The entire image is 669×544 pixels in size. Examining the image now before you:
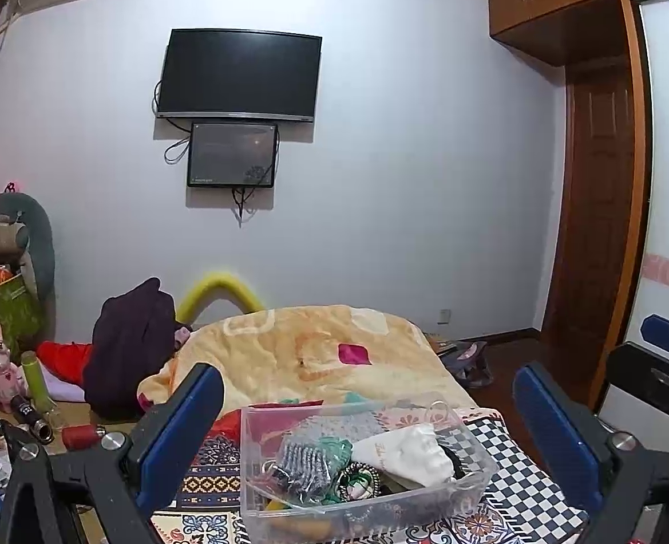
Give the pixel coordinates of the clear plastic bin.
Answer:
[364,469]

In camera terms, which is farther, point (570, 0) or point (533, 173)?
point (533, 173)

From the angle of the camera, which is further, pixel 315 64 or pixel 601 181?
pixel 601 181

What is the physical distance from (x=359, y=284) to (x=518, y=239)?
1154 mm

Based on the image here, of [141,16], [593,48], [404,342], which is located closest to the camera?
[404,342]

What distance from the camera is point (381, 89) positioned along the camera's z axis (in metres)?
1.631

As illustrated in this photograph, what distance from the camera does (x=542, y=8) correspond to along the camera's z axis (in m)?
1.244

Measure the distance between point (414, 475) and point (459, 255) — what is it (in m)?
1.846

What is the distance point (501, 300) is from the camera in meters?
2.195

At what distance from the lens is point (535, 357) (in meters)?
2.068

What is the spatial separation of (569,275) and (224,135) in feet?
7.441

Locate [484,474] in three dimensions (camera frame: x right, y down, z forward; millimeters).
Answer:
(146, 208, 290)

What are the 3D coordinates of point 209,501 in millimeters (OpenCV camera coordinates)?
(-151, 264, 326)

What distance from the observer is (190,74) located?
1313 millimetres

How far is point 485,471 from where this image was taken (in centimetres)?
30.2

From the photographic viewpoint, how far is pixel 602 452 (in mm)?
70

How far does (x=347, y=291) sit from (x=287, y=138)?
0.838 metres

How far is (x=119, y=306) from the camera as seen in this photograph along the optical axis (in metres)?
0.951
